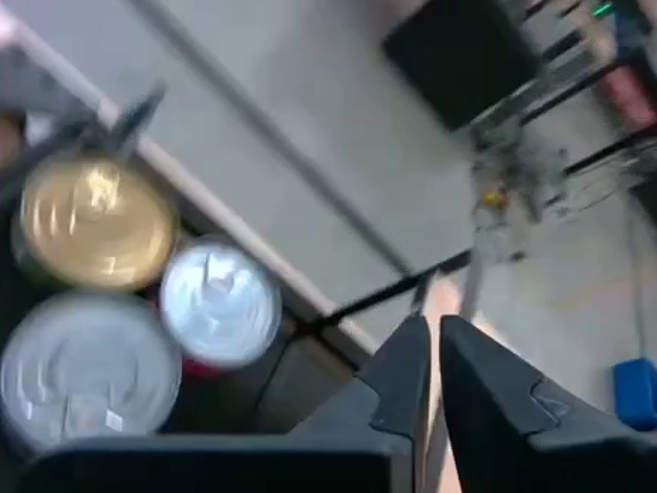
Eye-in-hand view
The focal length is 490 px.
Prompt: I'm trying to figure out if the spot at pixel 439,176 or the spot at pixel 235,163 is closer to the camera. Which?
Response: The spot at pixel 235,163.

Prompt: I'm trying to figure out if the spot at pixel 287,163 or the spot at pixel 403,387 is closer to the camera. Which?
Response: The spot at pixel 403,387.

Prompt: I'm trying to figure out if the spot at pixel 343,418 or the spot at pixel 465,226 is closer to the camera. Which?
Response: The spot at pixel 343,418.

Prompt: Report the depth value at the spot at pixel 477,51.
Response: 7 feet.

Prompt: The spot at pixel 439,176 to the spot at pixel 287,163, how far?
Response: 3 feet.

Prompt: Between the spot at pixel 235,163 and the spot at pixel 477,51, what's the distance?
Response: 5 feet.

